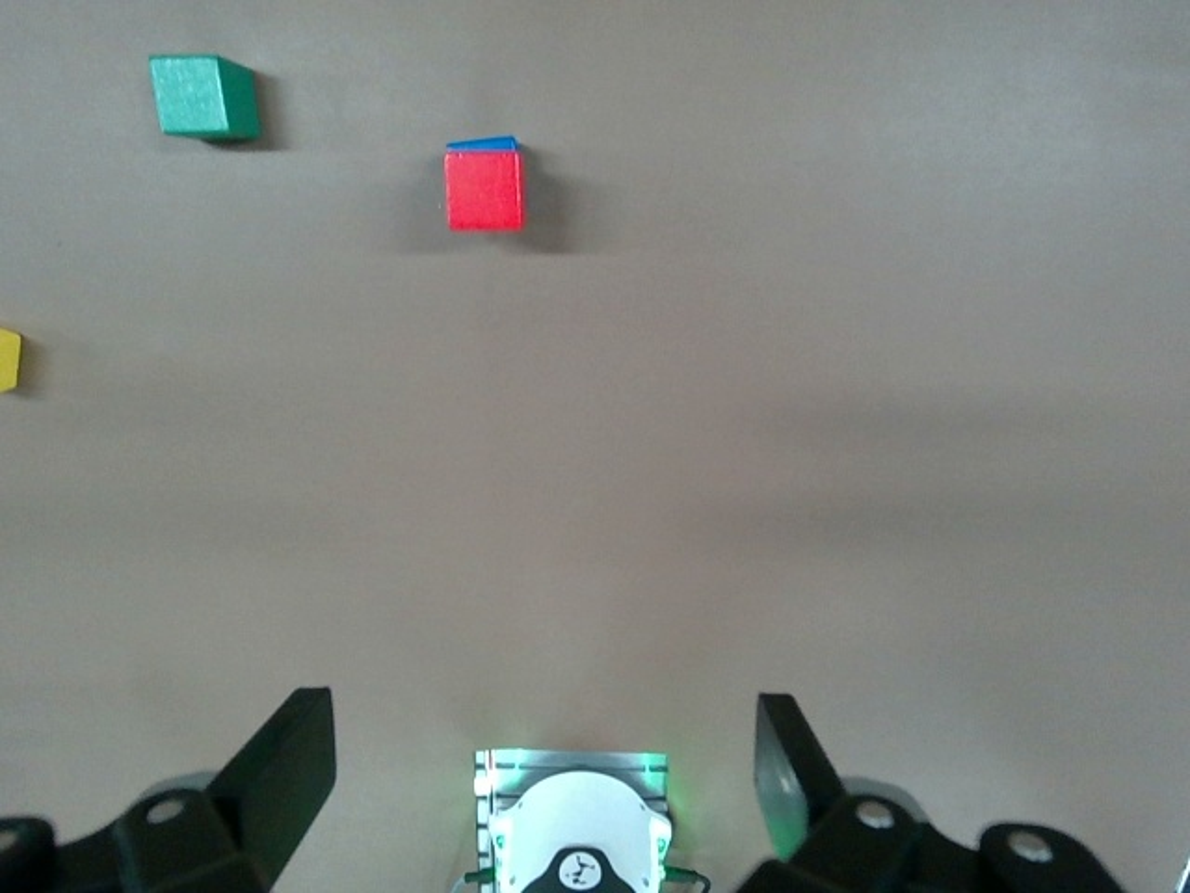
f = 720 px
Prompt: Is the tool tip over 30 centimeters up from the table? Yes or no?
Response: yes

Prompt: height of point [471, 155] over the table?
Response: ~7.8 centimeters

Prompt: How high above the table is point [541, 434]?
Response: ~0.0 centimeters

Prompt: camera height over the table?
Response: ~59.7 centimeters

